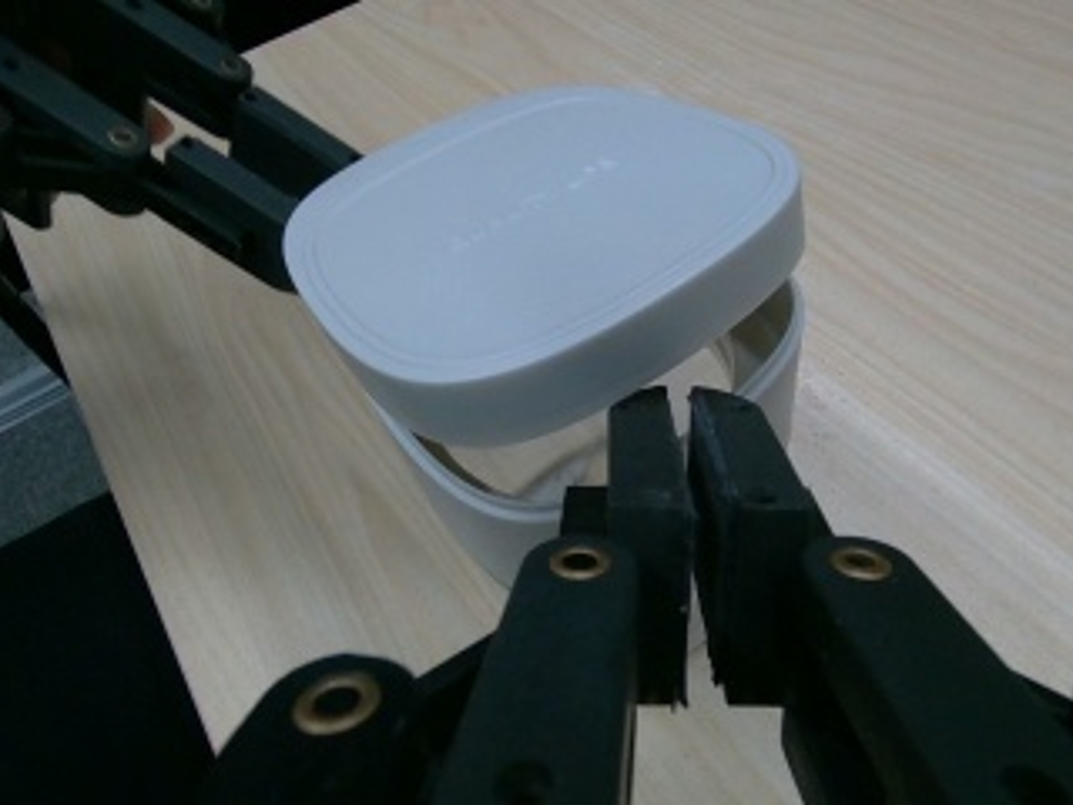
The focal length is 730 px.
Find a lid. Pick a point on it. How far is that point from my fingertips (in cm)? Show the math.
Where the fingertips would meet: pixel (673, 444), depth ≈ 11.2 cm
Lid: pixel (551, 243), depth ≈ 9.6 cm
Forward = object depth - fingertip depth = 9.6 - 11.2 = -1.6 cm
Right of the fingertips ≈ -1.7 cm
Down from the fingertips ≈ -2.7 cm
Distance = √(forward² + right² + down²) = √((-1.6)² + (-1.7)² + (-2.7)²) = 3.6 cm
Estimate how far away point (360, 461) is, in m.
0.24
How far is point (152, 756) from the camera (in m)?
0.23
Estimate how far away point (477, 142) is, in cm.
13.0
